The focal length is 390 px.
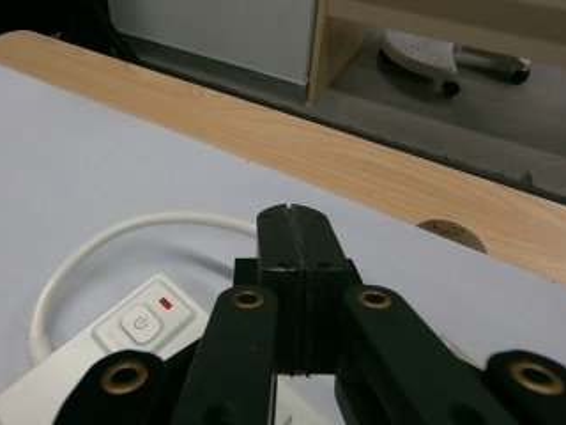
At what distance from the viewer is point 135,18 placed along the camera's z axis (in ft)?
4.96

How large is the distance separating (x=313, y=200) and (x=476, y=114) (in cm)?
150.6

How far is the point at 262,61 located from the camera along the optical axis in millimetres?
1431

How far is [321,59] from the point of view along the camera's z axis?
137.6 cm

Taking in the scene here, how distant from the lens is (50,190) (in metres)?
0.25

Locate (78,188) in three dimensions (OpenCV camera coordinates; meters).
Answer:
(-0.140, -0.016, 0.253)

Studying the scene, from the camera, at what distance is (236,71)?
1.51 meters

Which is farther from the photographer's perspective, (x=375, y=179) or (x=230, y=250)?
(x=375, y=179)

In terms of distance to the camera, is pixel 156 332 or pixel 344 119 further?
pixel 344 119

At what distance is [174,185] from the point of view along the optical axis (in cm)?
26.2

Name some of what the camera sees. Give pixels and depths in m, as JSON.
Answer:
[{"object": "switch", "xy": [138, 324], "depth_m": 0.164}]

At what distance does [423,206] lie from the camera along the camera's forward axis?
0.965ft

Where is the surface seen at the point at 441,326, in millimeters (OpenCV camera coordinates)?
(81, 59, 204)

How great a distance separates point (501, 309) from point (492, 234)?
80mm

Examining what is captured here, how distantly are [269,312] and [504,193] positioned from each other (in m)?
0.30

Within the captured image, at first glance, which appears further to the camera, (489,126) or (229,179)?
(489,126)

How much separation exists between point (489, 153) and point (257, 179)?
1.33m

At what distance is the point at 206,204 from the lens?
251mm
